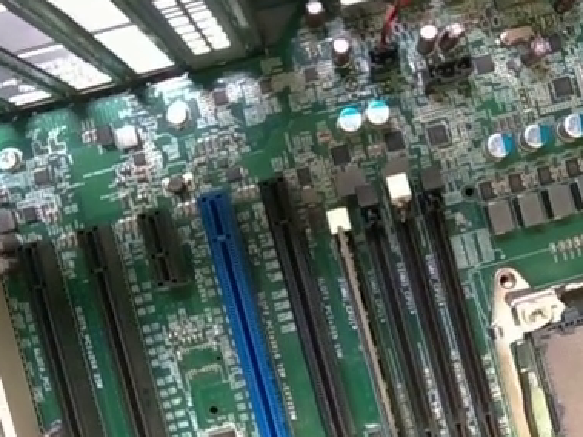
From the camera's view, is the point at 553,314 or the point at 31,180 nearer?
the point at 553,314

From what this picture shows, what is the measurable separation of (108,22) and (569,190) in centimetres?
15.1

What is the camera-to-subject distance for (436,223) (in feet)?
0.644

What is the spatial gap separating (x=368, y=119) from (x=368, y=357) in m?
0.079

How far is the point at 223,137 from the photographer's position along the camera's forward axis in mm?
210

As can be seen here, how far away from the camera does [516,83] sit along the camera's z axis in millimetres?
201

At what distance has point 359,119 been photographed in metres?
0.198

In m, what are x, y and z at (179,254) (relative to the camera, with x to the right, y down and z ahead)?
(-0.037, 0.012, 0.206)

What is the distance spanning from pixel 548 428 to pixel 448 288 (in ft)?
0.195

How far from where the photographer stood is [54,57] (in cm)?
17.9

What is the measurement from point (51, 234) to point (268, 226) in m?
0.073

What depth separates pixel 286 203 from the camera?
197mm

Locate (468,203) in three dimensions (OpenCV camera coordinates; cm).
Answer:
(6.0, -0.5, 20.1)

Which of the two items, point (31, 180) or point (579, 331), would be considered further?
point (31, 180)

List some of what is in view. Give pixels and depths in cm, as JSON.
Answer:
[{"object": "ram", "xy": [363, 322], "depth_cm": 20.0}]

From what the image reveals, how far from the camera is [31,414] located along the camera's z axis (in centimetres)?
20.7

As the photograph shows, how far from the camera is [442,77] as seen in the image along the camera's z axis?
19.4cm
